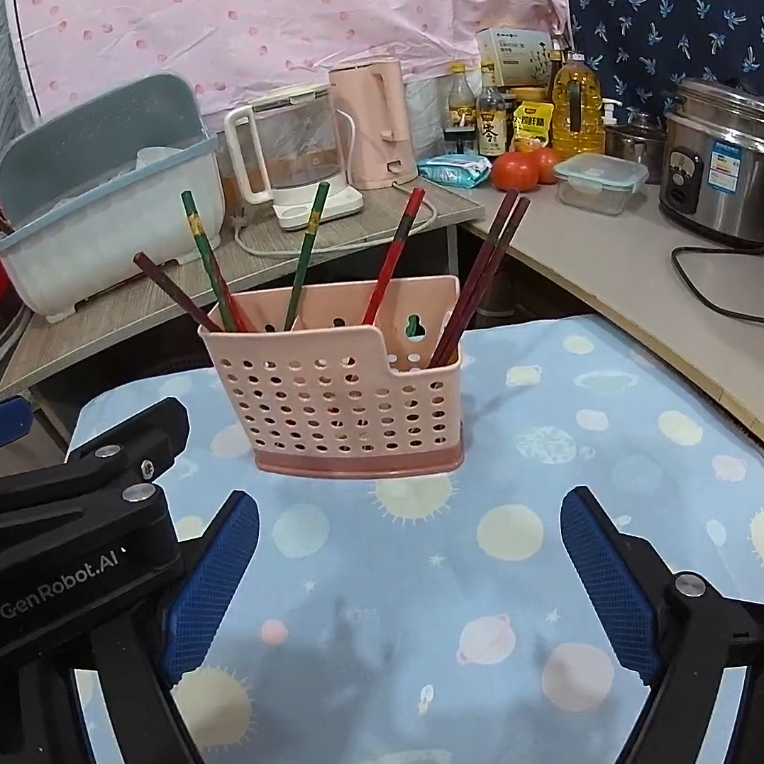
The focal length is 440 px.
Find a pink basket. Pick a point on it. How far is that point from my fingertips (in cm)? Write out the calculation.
Where the fingertips would meet: pixel (414, 502), depth ≈ 12.9 cm
Pink basket: pixel (330, 399), depth ≈ 31.2 cm
Ahead = object depth − fingertip depth = 31.2 − 12.9 = 18.3 cm
Right of the fingertips ≈ -5.9 cm
Down from the fingertips ≈ -2.4 cm
Distance = √(ahead² + right² + down²) = √(18.3² + (-5.9)² + (-2.4)²) = 19.4 cm
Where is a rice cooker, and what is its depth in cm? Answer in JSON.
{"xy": [732, 162], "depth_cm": 46.5}
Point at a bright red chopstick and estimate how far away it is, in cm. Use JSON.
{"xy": [416, 194], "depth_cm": 28.4}
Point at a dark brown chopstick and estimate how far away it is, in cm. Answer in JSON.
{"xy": [141, 257], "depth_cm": 23.2}
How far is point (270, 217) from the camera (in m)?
0.711
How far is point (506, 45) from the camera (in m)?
0.852
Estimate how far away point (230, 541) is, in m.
0.092
